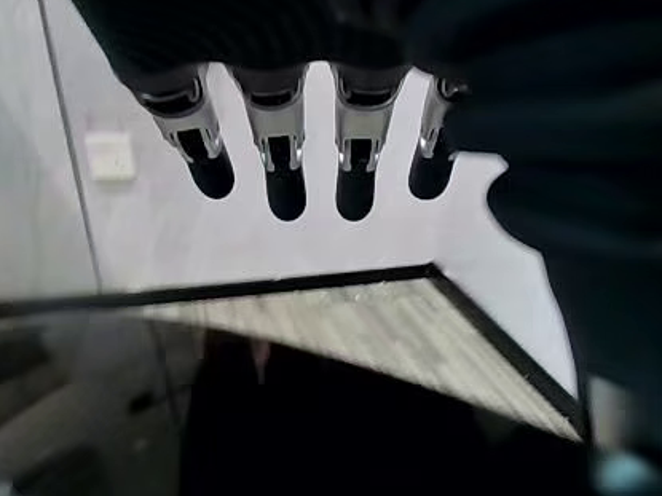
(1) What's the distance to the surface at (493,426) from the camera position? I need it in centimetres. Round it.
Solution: 13 centimetres.
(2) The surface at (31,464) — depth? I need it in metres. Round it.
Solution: 0.15 metres.
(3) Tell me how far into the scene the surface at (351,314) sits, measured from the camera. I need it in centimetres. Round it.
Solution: 104 centimetres.
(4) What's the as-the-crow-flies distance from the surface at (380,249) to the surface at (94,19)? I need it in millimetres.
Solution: 989 millimetres.
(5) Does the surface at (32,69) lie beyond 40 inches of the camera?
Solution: No.
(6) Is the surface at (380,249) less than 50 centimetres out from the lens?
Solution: No.
